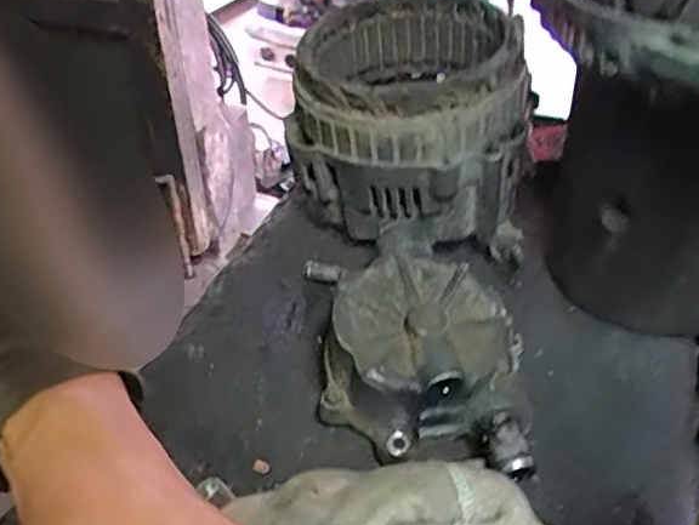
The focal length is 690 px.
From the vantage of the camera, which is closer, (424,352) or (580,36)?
(424,352)

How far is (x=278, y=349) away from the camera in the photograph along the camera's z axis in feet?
1.19

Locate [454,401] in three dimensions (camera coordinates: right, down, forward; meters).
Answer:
(0.044, 0.058, 0.287)

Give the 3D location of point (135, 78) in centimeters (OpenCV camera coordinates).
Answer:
(-43.8, -37.7, 142.3)

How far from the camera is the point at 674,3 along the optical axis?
0.752 feet

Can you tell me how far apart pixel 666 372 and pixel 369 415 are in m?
0.16

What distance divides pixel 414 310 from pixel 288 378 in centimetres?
9.2

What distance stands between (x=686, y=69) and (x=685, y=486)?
174 mm

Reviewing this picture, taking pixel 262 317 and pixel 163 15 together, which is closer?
pixel 262 317

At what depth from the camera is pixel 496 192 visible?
400mm

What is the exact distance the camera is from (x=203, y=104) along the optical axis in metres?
1.53

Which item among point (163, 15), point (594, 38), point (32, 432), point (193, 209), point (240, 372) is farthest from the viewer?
point (193, 209)

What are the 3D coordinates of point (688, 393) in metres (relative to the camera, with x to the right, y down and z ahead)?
(0.167, 0.065, 0.340)

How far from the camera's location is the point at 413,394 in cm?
28.1

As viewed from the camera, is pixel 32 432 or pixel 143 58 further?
pixel 143 58

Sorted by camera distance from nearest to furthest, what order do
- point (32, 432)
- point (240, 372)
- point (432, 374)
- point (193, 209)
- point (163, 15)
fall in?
1. point (32, 432)
2. point (432, 374)
3. point (240, 372)
4. point (163, 15)
5. point (193, 209)

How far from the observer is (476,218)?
402 millimetres

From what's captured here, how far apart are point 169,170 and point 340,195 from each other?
114.2cm

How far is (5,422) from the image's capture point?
203mm

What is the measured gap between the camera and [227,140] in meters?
1.61

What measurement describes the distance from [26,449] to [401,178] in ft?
0.78

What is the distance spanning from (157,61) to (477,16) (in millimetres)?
1081

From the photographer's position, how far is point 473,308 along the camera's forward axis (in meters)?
0.31
